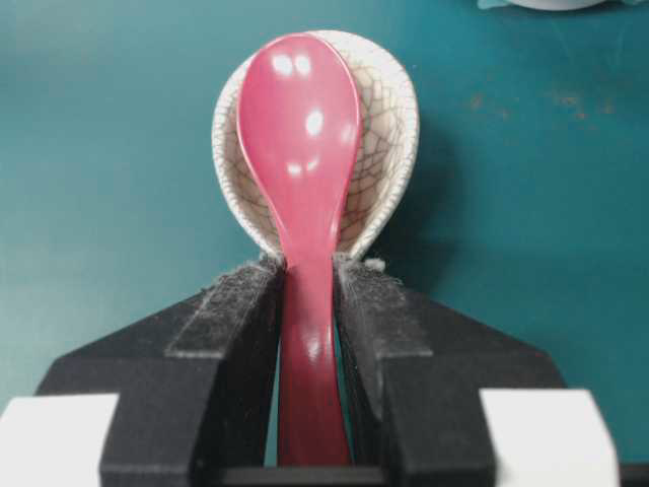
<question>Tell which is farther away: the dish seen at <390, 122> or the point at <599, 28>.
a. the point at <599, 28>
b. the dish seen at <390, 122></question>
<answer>a</answer>
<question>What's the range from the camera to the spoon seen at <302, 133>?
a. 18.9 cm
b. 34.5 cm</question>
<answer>a</answer>
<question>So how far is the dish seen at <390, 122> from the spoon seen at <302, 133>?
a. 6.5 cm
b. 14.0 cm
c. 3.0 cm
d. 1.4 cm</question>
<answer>c</answer>
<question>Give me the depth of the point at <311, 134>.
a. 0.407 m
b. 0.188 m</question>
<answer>b</answer>
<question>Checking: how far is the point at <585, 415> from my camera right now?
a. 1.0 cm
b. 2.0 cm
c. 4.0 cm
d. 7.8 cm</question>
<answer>d</answer>
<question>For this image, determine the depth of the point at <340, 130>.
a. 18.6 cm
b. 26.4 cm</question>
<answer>a</answer>
